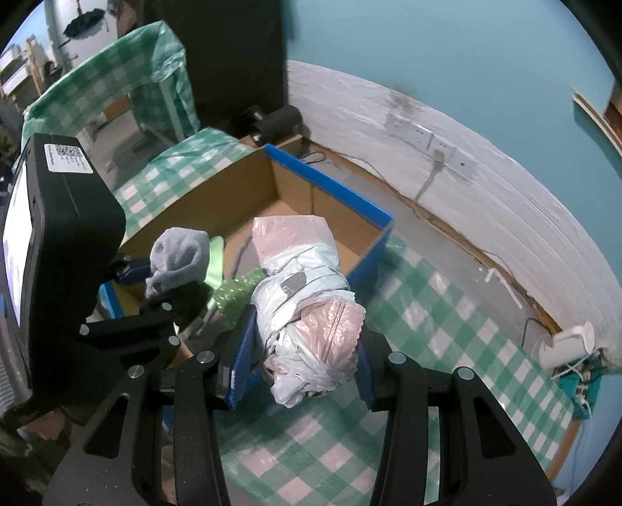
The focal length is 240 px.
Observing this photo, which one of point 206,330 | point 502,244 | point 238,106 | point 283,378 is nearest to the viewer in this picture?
point 283,378

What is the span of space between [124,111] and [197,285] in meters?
2.833

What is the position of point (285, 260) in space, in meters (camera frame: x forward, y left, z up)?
(0.130, 0.008, -0.005)

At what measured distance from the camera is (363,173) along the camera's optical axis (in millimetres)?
956

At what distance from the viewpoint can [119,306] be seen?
22.0 cm

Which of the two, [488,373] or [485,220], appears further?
[485,220]

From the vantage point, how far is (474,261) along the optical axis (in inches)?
29.53

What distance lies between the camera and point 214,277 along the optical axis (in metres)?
0.335

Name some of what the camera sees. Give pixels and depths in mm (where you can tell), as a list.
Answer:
- green-and-white checked cover (446, 331): 286 mm
- box (331, 182): 285 mm
- white holder (563, 346)
- cloth (177, 256): 160 mm

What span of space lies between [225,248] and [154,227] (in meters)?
0.124

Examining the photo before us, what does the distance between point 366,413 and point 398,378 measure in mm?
246

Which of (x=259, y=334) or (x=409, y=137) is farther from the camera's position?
(x=409, y=137)

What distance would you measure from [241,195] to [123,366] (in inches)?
12.38

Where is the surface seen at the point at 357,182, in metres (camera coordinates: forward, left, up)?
(0.958, -0.236, 0.289)

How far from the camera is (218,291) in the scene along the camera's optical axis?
27.2 cm

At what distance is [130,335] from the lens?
0.102 metres

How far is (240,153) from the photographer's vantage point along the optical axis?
490 mm

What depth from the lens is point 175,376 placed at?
0.067 meters
